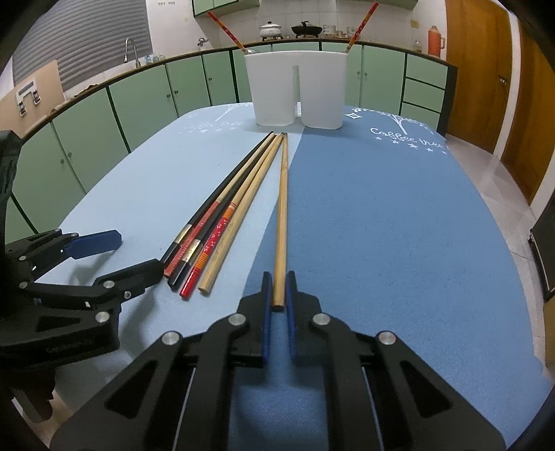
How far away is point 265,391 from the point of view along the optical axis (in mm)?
83

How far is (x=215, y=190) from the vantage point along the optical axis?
0.629 feet

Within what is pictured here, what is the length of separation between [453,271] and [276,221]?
0.146 metres

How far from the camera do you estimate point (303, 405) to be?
7.6 cm

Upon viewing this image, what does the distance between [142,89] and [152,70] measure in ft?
0.545

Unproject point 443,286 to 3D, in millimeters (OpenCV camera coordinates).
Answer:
(115, 41, 111)

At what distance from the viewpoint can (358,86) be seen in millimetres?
1440

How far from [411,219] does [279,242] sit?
0.114 meters

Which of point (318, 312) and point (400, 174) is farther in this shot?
point (400, 174)

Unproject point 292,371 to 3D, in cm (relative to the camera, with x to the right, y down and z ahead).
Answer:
(0.7, 7.3, 9.0)

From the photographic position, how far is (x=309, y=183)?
19.6 centimetres

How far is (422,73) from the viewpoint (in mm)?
1060

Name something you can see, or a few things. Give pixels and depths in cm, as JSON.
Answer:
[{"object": "holder", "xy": [322, 88], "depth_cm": 24.6}, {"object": "plain stick", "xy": [283, 208], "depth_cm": 16.8}, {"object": "counter", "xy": [399, 226], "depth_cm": 15.2}]

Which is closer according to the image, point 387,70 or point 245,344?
point 245,344

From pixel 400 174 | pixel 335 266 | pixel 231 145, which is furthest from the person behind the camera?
pixel 231 145

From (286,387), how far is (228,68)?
7.842 feet

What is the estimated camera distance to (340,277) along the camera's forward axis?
0.127 meters

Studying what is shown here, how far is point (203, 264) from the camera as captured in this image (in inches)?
5.39
